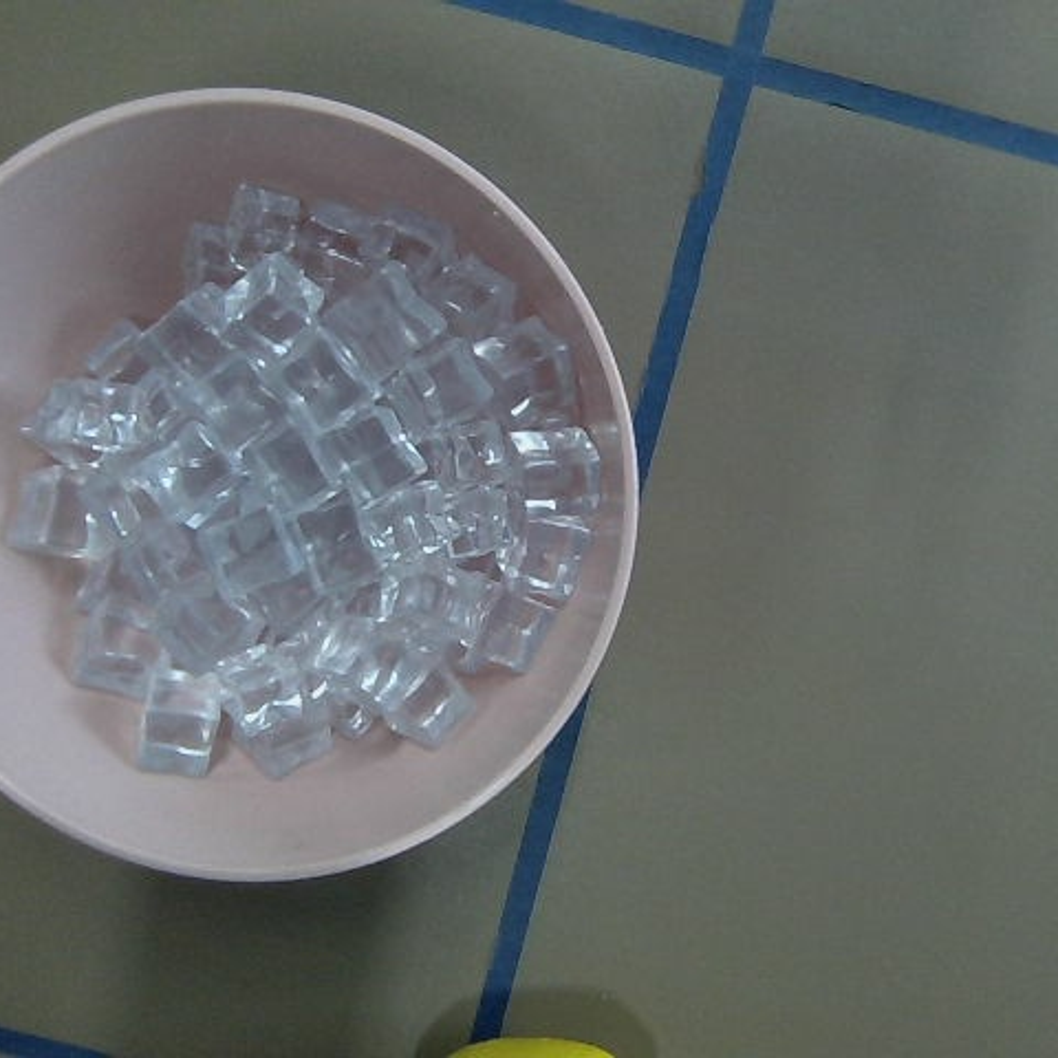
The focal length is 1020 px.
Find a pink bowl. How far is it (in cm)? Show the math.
Pixel: (60, 247)
Edge pixels: (274, 91), (274, 878)
Apparent size = 878 - 91 = 787 px
Physical size ≈ 20.0 cm
Distance from the camera = focal length × physical size / apparent size = 1020 × 20.0 / 787 = 25.9 cm
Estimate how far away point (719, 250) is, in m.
0.35
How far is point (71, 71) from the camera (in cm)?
34.5
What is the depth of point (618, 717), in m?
0.36
